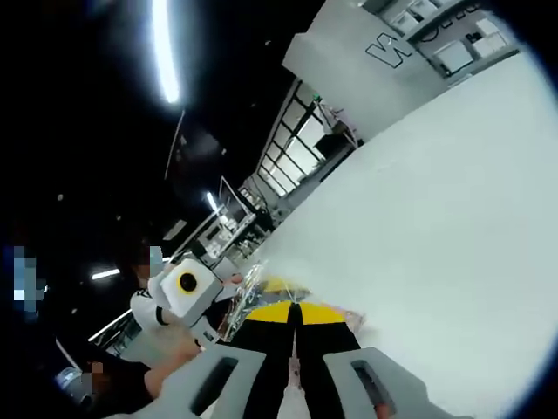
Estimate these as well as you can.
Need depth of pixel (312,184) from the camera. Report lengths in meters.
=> Somewhere near 2.743 meters.
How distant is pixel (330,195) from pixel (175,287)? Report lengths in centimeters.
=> They're about 58.0 centimeters apart.
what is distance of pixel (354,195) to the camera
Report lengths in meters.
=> Somewhere near 0.418 meters.
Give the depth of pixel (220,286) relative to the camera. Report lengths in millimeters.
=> 202 millimeters, roughly.
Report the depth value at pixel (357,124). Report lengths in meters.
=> Maybe 2.420 meters.
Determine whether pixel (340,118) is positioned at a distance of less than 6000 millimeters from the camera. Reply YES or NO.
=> YES
